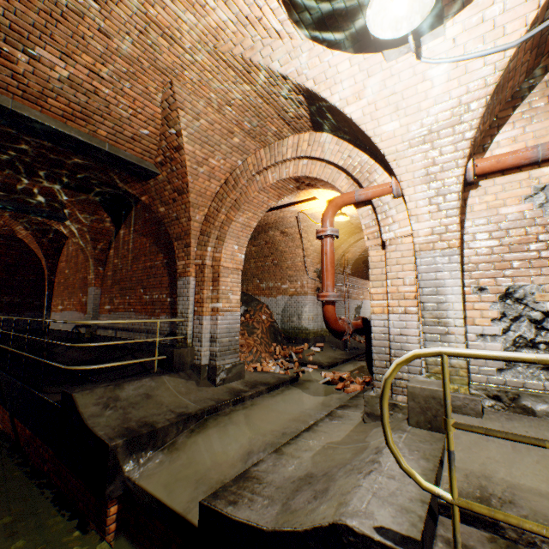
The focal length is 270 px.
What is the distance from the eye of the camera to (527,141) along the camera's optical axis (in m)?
3.14

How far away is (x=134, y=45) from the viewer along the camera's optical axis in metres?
3.40

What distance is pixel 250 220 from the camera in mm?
6184

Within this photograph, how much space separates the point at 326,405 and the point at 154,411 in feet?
9.63

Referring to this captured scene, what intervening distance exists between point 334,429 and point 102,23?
18.7 ft

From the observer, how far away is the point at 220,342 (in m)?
5.82

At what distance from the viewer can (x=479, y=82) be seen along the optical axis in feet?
9.45

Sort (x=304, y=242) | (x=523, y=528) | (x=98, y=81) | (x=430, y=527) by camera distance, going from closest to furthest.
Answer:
(x=523, y=528)
(x=430, y=527)
(x=98, y=81)
(x=304, y=242)

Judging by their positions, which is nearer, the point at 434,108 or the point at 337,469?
the point at 337,469

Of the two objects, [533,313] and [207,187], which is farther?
[207,187]

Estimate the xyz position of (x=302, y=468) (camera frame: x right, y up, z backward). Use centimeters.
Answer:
(28, -193, -272)

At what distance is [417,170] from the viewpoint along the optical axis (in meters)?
3.46

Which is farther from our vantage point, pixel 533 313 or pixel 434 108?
pixel 434 108

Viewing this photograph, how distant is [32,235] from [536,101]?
14597mm

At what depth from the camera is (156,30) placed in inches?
127

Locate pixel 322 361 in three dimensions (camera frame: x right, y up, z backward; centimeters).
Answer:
(152, -274, -862)

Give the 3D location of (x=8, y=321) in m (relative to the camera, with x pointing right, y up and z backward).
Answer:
(-10.52, -1.85, -10.84)

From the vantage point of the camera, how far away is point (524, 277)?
3.02 m

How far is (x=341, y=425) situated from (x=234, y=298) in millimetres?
3461

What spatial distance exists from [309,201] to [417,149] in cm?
439

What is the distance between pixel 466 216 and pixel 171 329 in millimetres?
6253

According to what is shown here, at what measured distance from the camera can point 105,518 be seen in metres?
3.33

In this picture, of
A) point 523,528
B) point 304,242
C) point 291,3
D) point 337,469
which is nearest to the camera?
point 523,528
